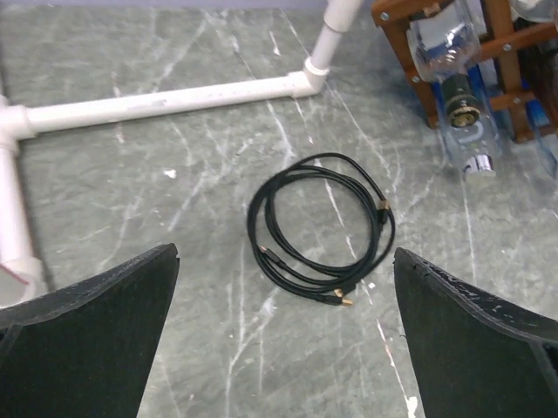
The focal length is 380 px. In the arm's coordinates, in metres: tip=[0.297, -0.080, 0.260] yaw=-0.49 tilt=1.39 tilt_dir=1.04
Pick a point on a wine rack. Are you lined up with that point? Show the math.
Wine rack: pixel (505, 39)
Spot straight below the gripper: (228, 348)
Offset right in the image ≈ 0.260 m
Offset up in the image ≈ 0.318 m
Image right, in the arm's axes = (cos(yaw), sin(yaw)) = (cos(-0.49), sin(-0.49)) = (0.882, -0.471)
Image up, in the arm's axes = (-sin(yaw), cos(yaw)) = (0.471, 0.882)
Move = offset right × image right + offset up × image up = 0.260 × (0.882, -0.471) + 0.318 × (0.471, 0.882) = (0.379, 0.158) m
Goal = tip + move = (0.297, -0.080) + (0.379, 0.158) = (0.676, 0.078) m
Length of the move = √(0.379² + 0.158²) = 0.411 m
Lined up (within 0.02 m)? 0.411 ≥ 0.02, so no
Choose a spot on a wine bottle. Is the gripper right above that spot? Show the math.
Wine bottle: pixel (554, 80)
Spot straight below the gripper: (228, 348)
Offset right in the image ≈ 0.328 m
Offset up in the image ≈ 0.287 m
Image right, in the arm's axes = (cos(yaw), sin(yaw)) = (cos(-0.49), sin(-0.49)) = (0.882, -0.471)
Image up, in the arm's axes = (-sin(yaw), cos(yaw)) = (0.471, 0.882)
Move = offset right × image right + offset up × image up = 0.328 × (0.882, -0.471) + 0.287 × (0.471, 0.882) = (0.424, 0.099) m
Goal = tip + move = (0.297, -0.080) + (0.424, 0.099) = (0.721, 0.019) m
Length of the move = √(0.424² + 0.099²) = 0.435 m
Lined up (within 0.02 m)? 0.435 ≥ 0.02, so no
